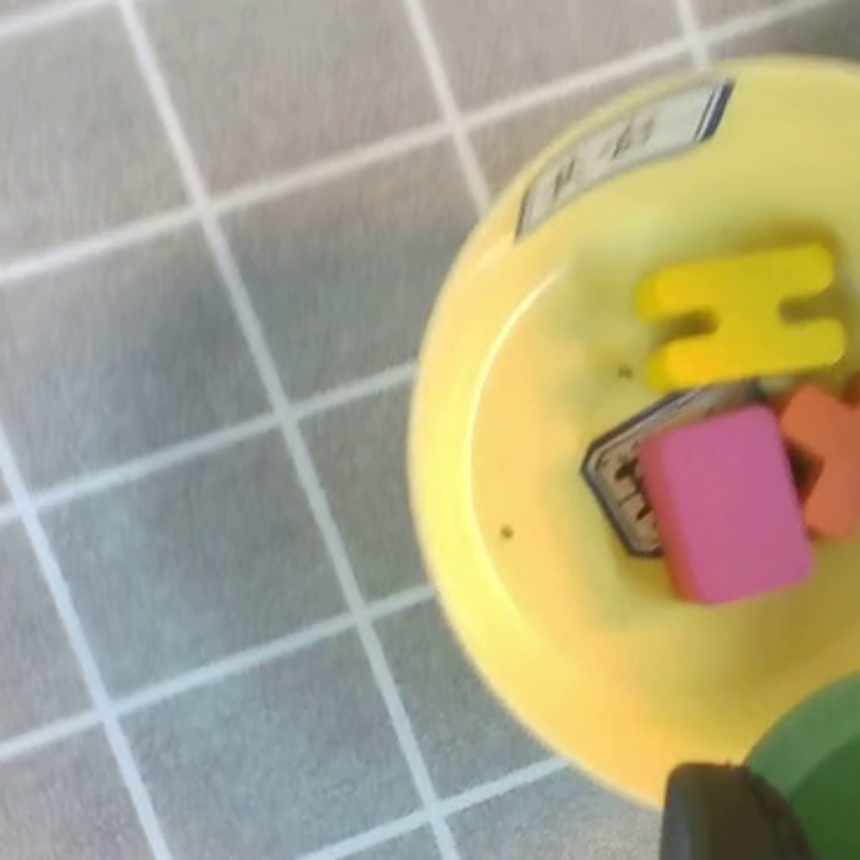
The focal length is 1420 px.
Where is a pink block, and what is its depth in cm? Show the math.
Position in the image: (718, 474)
Edge pixels: (702, 423), (750, 594)
Size in the image = sqrt((750 - 702)^2 + (594 - 423)^2) = 178 px
True size ≈ 3.2 cm
Distance = focal length * true size / size in the image = 1420 * 3.2 / 178 = 25.5 cm
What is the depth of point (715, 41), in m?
0.268
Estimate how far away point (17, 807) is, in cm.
25.2
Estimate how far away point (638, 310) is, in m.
0.257
